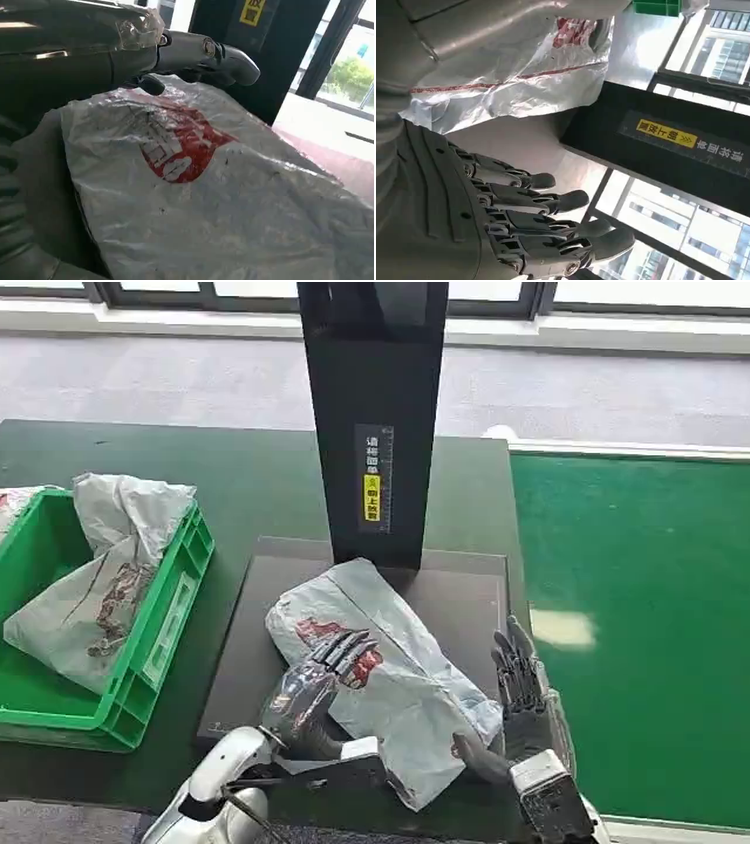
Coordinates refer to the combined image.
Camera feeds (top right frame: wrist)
Seen from the camera, pixel x=718, y=165 lies at a depth of 35 cm.
Of pixel x=437, y=77 and pixel x=475, y=114, the one with the larger depth is pixel x=475, y=114.
Measured point to point, pixel x=727, y=132 and pixel x=469, y=106 are 35 cm apart.
Pixel x=465, y=89 appears at a camera distance of 27 cm.
Of the pair pixel x=675, y=170 and pixel x=469, y=106, the one farther out is pixel x=675, y=170.
The depth at pixel x=727, y=132 is 36 cm.
